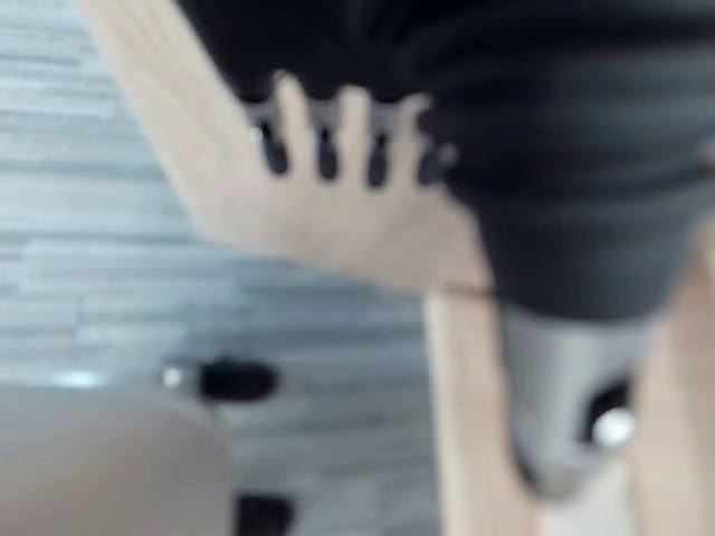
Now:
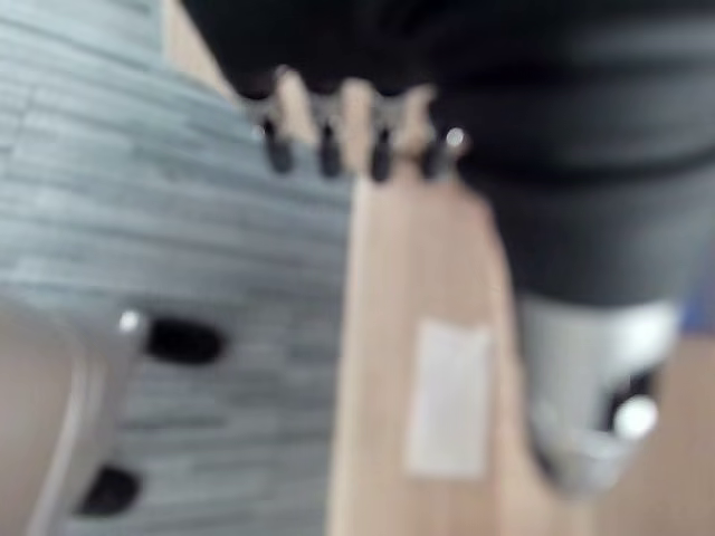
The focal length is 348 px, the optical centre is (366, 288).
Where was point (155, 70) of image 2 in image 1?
[198, 239]
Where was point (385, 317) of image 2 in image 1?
[490, 484]
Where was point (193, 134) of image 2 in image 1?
[245, 300]
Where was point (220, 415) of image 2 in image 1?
out of view
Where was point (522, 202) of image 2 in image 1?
on the gripper
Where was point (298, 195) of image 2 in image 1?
[364, 336]
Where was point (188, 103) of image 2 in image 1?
[235, 265]
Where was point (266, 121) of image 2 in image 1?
on the gripper
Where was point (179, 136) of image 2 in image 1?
[231, 307]
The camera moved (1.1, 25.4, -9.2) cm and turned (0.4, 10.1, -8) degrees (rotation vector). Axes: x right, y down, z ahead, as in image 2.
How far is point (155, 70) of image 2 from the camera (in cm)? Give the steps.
Same point in image 1: (198, 239)
Lens distortion: small
Without the rotation = (198, 239) rotated by (-0.4, -10.1, 8) degrees = (125, 206)
Parallax in y = 206 - 70 = 136 px
Pixels from centre = 206 - 288 = -82 px
Depth = (focal length * move down - pixels from centre * move ahead) / parallax = (348 * 25.4 - (-82) * (-9.2)) / 136 = (8839.2 - 754.4) / 136 = 8084.8 / 136 = 59.4 cm
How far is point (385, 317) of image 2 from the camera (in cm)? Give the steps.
Same point in image 1: (490, 484)
Lens distortion: small
Without the rotation = (490, 484) rotated by (-0.4, -10.1, 8) degrees = (398, 490)
Parallax in y = 490 - 317 = 173 px
Pixels from centre = 490 - 288 = 202 px
Depth = (focal length * move down - pixels from centre * move ahead) / parallax = (348 * 25.4 - 202 * (-9.2)) / 173 = (8839.2 - (-1858.4)) / 173 = 10697.6 / 173 = 61.8 cm
